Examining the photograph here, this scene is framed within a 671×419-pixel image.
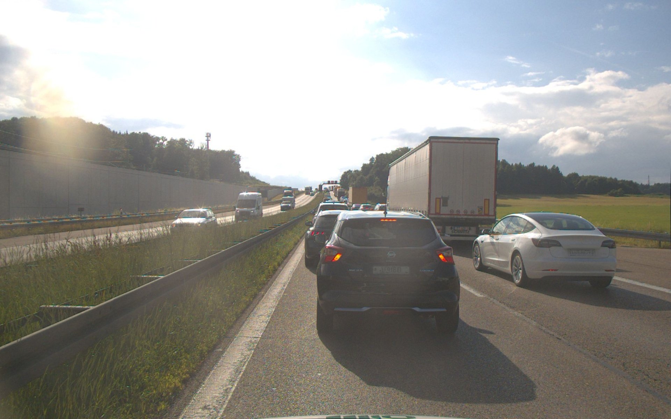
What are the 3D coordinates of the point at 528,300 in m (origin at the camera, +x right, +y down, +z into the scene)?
(3.08, 1.49, 9.28)

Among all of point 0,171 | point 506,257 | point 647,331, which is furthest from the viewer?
point 0,171

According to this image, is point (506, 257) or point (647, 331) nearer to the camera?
point (647, 331)

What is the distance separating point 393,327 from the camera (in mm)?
6885

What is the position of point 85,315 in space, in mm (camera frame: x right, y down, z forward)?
(-1876, 762, 4136)

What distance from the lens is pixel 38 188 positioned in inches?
1897

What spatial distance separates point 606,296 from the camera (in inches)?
394

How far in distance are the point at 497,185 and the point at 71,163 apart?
151 ft

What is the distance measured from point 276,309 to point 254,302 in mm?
998

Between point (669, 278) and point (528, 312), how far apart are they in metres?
6.37

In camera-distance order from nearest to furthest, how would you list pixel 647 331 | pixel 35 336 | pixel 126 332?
pixel 35 336, pixel 126 332, pixel 647 331

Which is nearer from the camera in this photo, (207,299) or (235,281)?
(207,299)

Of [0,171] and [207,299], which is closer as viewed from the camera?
[207,299]

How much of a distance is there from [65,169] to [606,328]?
179 ft

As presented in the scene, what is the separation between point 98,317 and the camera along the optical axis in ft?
14.2

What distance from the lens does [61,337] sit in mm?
3678

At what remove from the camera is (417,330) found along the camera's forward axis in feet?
22.2

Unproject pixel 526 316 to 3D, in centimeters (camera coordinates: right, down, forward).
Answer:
(265, 150, 806)

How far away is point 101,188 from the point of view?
202ft

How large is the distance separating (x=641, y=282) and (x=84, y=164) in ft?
184

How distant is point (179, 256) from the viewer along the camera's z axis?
7.85 m

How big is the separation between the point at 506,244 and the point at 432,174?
907 cm

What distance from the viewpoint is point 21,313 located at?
4.24 metres
